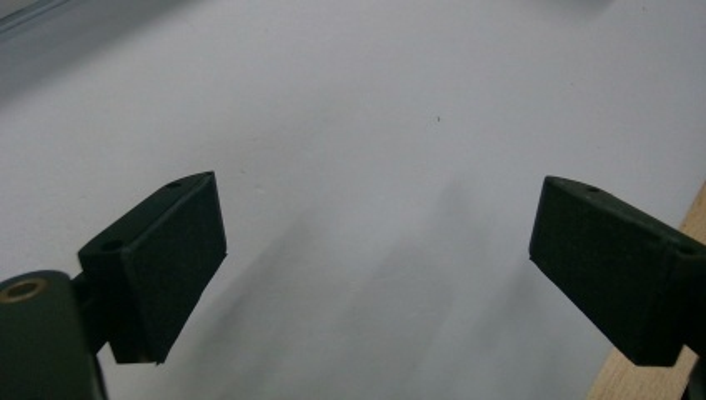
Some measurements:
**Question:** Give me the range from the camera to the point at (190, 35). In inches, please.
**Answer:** 6.6 in

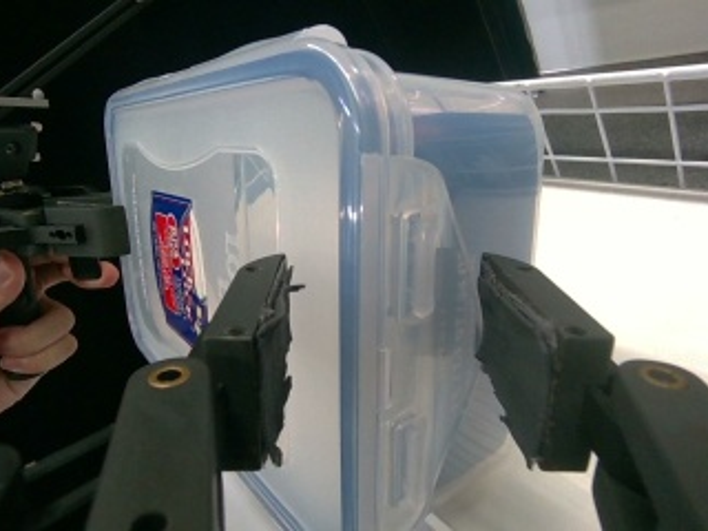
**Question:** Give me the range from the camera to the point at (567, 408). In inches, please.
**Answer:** 2.9 in

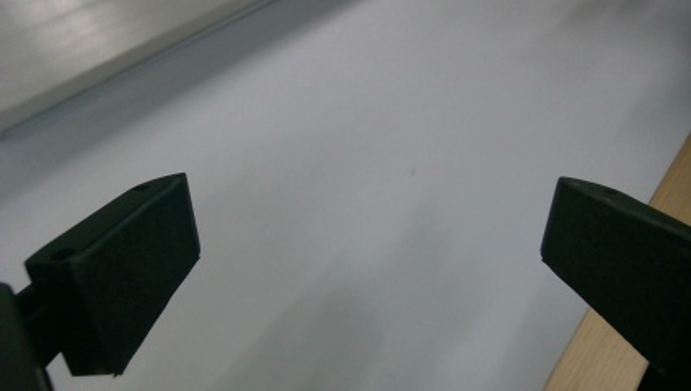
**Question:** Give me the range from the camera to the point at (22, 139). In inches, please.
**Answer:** 7.4 in

